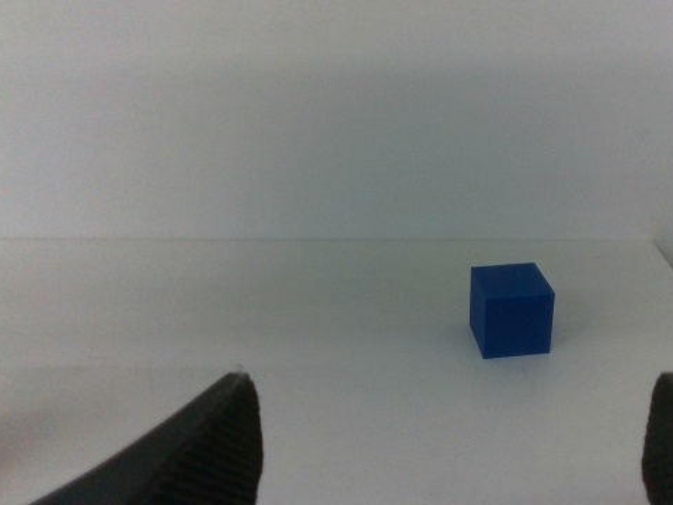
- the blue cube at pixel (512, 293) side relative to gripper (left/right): right
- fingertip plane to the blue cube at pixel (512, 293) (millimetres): 304
